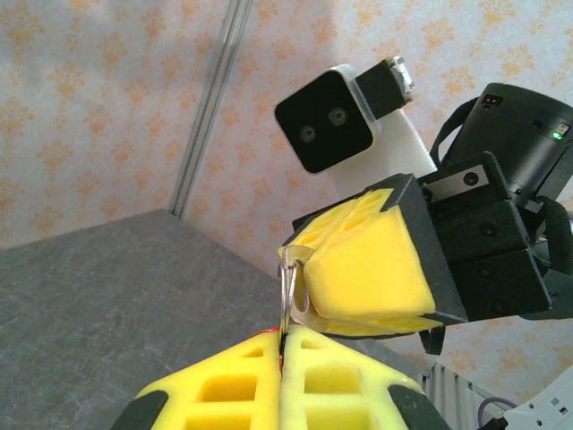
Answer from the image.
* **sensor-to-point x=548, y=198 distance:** 21.3 cm
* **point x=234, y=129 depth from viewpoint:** 84.9 cm
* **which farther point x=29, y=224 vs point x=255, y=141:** Point x=255, y=141
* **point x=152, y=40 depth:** 64.0 cm
